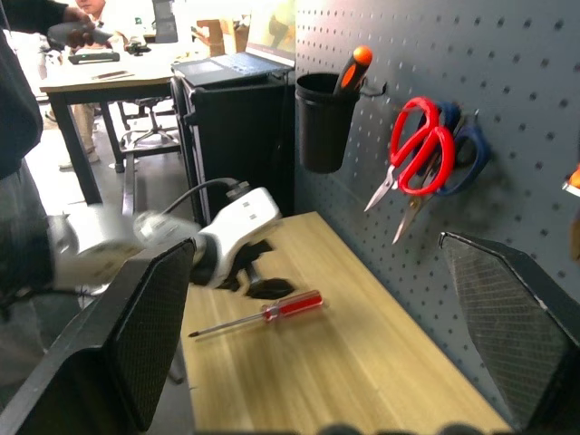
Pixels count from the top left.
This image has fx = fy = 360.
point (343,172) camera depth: 0.587 m
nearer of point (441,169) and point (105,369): point (105,369)
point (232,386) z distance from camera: 0.391 m
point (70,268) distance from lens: 0.281 m
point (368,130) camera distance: 0.487 m
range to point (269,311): 0.466 m
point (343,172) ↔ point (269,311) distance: 0.258 m
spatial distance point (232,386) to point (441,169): 0.309 m
